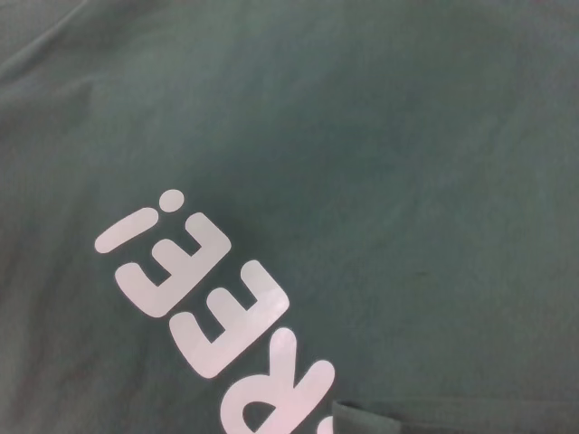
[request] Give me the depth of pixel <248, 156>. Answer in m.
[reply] Around 0.301 metres.
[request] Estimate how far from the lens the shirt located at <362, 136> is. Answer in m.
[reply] Around 0.299 metres.
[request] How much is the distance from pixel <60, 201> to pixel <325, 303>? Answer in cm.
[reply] Around 15.8 centimetres.
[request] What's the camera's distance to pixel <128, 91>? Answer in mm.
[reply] Around 333 millimetres.
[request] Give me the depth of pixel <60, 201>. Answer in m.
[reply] Around 0.302 metres.
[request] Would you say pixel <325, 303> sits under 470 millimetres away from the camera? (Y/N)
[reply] Y.
